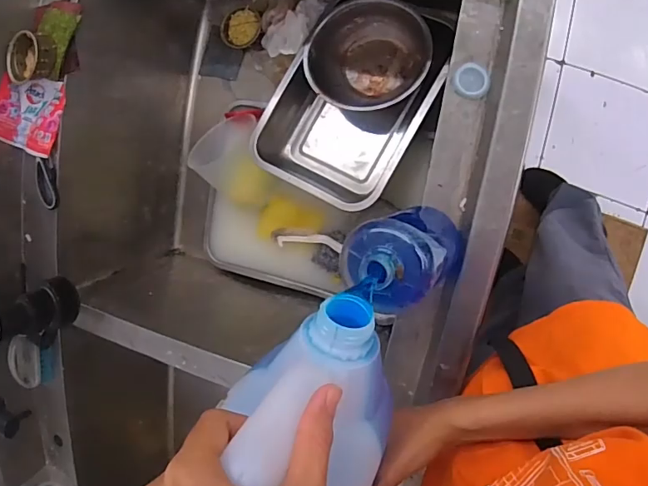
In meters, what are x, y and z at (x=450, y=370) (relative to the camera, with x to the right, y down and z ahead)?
(0.126, 0.125, 0.485)

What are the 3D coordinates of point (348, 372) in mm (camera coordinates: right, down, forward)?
(15, 80, 310)

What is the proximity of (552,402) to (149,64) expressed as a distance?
752 millimetres

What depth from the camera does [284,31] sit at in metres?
0.76

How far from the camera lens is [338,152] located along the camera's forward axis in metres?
0.75

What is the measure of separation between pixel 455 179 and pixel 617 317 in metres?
0.22

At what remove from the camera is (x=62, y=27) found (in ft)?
1.97

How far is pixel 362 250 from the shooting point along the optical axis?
372 mm

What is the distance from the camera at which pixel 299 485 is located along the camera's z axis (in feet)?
0.68

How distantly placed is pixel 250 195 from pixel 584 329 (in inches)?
22.35

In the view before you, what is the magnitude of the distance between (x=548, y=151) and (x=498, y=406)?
1003 mm

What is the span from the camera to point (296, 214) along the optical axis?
0.83 metres

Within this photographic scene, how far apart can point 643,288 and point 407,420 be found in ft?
3.45

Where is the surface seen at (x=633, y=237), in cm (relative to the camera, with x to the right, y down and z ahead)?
(78.1, -4.7, 113.0)

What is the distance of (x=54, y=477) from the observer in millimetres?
790

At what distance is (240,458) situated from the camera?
215 millimetres

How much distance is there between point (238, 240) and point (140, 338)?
0.874 ft

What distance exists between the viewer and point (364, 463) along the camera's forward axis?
0.31 meters
